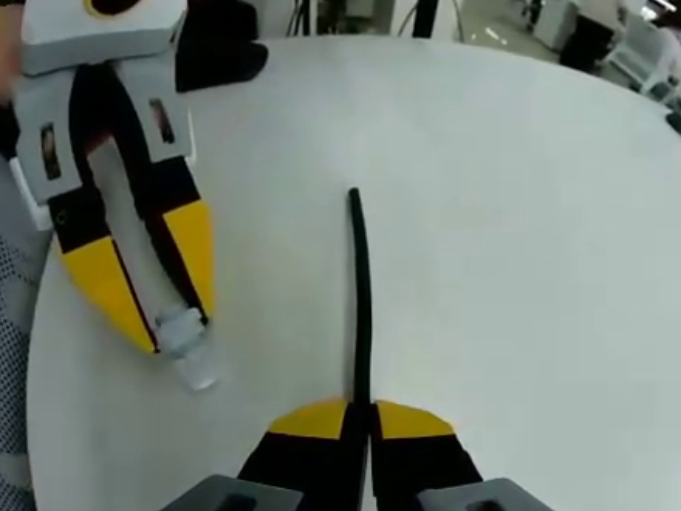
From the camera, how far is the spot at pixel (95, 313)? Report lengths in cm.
13.4
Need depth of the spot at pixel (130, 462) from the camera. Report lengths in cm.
9.9
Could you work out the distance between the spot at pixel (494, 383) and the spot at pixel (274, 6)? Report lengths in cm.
154.8
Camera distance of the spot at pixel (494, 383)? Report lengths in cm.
13.0
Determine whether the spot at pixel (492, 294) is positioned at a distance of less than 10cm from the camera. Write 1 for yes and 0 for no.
0
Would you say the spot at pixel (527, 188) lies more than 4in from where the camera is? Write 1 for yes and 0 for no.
1
